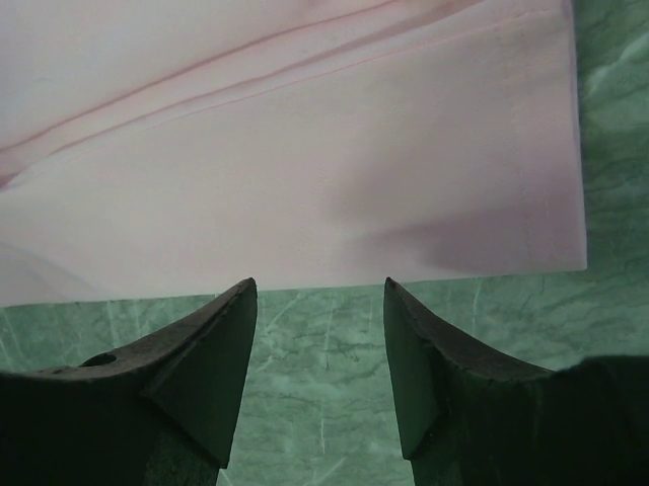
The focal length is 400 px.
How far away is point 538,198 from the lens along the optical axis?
0.494 ft

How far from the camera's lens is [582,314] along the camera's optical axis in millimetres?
160

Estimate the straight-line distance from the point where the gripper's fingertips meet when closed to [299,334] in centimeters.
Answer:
8.7

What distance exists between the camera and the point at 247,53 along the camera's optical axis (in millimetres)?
177

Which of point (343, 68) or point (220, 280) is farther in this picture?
point (220, 280)

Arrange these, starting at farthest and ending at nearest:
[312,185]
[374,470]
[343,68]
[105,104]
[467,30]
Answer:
1. [374,470]
2. [105,104]
3. [312,185]
4. [343,68]
5. [467,30]

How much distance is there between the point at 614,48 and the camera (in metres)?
0.126

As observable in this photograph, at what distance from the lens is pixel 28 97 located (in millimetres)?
240

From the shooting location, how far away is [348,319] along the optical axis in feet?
0.687

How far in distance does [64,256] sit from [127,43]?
16.3 centimetres

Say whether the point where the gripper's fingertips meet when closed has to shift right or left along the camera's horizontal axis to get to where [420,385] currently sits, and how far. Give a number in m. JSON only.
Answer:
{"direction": "right", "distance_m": 0.024}

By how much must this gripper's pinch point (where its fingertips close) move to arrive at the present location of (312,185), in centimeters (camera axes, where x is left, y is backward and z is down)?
(0.4, -3.9, -4.5)

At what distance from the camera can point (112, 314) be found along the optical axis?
0.986ft

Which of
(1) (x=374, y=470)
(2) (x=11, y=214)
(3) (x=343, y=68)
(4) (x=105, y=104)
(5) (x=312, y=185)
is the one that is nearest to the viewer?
(3) (x=343, y=68)

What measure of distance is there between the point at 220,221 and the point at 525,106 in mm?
158

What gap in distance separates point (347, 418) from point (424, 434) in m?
0.172

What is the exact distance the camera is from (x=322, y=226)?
19.4 centimetres

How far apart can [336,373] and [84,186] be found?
0.194 metres

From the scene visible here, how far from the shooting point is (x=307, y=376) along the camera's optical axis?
237mm

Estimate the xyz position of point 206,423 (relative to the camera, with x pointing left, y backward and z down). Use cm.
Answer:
(2.9, -9.2, 4.2)

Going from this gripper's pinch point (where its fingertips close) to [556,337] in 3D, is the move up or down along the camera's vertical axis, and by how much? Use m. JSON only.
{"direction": "down", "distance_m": 0.023}

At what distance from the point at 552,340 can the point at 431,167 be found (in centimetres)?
9.0

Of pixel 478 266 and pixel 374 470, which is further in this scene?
pixel 374 470

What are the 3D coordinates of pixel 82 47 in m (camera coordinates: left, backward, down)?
(0.136, -0.214, -0.105)

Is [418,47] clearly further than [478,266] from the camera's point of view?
No

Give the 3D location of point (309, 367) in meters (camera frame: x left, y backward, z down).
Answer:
(0.013, -0.234, 0.074)

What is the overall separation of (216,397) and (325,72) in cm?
13.1
